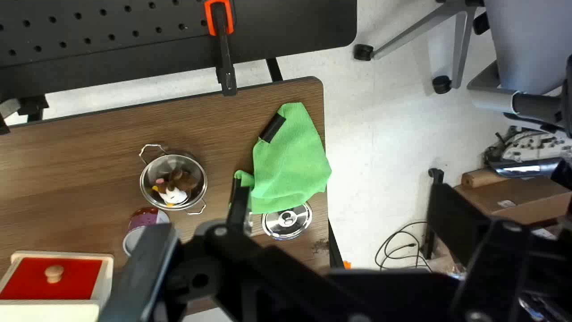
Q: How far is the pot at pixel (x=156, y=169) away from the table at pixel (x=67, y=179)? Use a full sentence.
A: The distance from the pot at pixel (x=156, y=169) to the table at pixel (x=67, y=179) is 0.131 metres.
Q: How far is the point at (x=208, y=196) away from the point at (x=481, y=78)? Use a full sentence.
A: The distance from the point at (x=208, y=196) to the point at (x=481, y=78) is 0.769 metres.
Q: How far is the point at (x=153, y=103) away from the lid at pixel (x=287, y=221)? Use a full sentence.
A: The distance from the point at (x=153, y=103) to the lid at pixel (x=287, y=221) is 0.308 metres.
